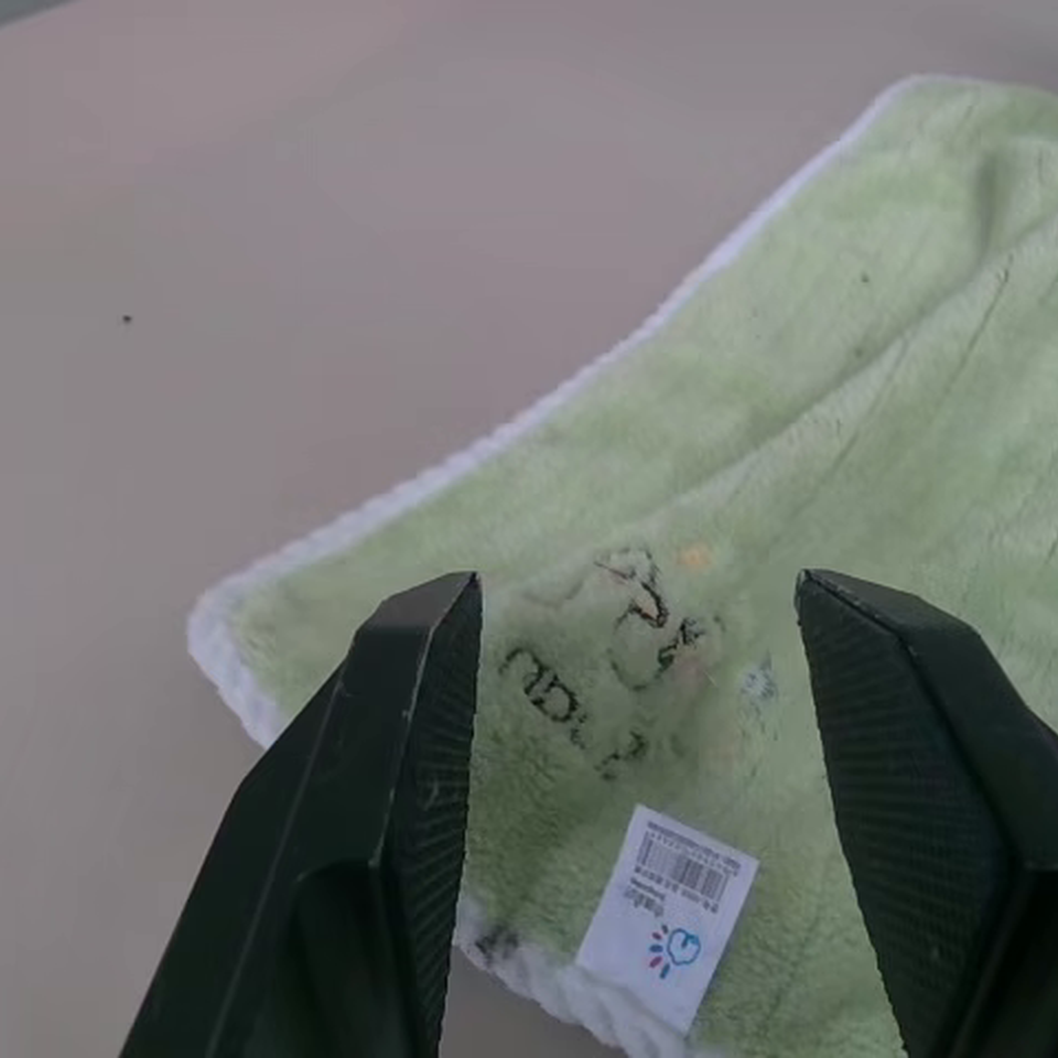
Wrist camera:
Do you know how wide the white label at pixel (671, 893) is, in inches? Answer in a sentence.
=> The true width of the white label at pixel (671, 893) is 0.8 inches.
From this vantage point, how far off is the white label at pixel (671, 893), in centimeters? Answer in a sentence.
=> From where the picture was taken, the white label at pixel (671, 893) is about 13.3 centimeters away.
